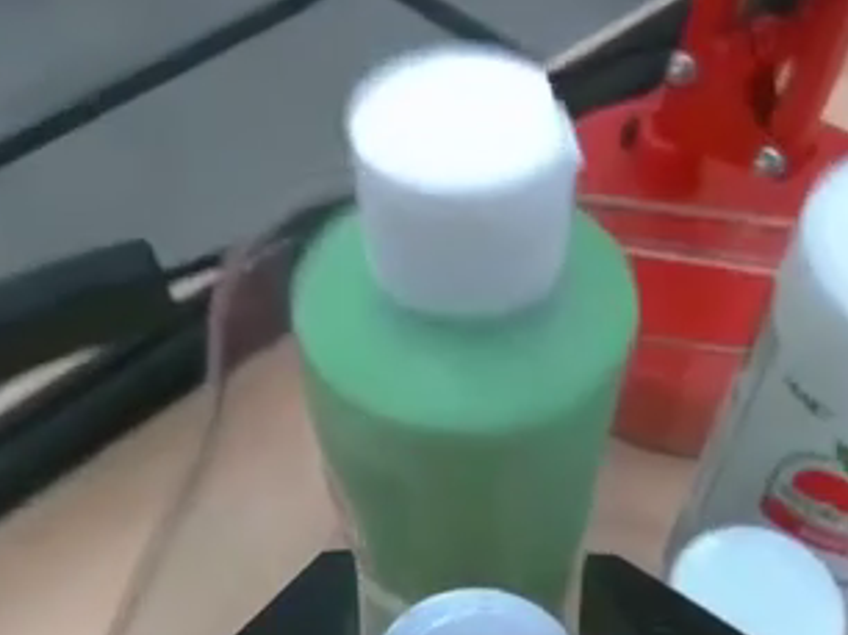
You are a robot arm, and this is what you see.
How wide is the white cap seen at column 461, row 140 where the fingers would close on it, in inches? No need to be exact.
That'd be about 1 in.
